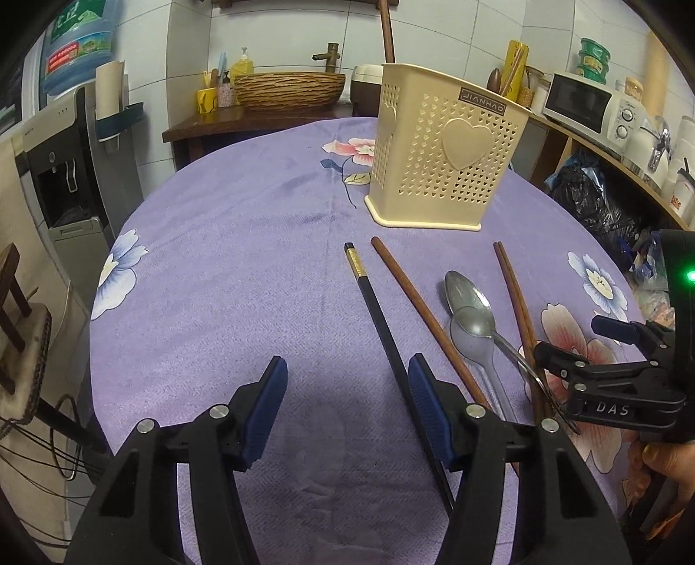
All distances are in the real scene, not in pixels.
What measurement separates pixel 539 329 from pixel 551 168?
1.118m

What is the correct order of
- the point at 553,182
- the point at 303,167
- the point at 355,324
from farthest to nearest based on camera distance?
the point at 553,182 → the point at 303,167 → the point at 355,324

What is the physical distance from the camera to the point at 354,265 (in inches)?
8.05

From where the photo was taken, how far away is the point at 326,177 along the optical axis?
1.028 feet

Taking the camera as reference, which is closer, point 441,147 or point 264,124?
point 441,147

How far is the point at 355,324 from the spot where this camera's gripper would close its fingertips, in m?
0.041

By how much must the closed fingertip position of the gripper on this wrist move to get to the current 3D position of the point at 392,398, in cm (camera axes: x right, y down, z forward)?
(2.4, 2.4, 0.7)

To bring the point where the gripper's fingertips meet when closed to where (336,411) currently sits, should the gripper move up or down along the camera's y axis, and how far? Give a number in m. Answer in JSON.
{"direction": "down", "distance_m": 0.027}

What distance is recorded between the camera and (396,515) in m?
0.093

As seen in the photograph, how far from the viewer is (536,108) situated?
71.5cm

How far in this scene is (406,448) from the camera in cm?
11.9

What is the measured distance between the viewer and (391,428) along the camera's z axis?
0.413 ft

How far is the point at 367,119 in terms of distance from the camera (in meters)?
0.505

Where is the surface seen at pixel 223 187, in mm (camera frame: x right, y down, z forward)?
(-149, -125, 276)

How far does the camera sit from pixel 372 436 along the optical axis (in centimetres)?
12.2

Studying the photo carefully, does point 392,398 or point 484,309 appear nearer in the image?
point 392,398

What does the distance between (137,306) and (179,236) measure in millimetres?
84

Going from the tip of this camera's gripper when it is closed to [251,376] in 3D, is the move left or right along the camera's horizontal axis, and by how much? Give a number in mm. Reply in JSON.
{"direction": "left", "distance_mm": 53}

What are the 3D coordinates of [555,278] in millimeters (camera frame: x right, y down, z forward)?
(240, -15, 241)

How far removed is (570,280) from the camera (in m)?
0.246

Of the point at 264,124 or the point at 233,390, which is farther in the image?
the point at 264,124

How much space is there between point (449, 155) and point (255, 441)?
244mm

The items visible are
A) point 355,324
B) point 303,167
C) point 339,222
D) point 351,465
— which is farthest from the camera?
point 303,167

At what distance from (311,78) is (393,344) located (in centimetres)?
78.8

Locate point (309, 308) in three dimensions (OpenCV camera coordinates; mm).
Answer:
(-25, 11, 173)

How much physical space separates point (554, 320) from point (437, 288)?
0.129 m

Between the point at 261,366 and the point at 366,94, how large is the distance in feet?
2.534
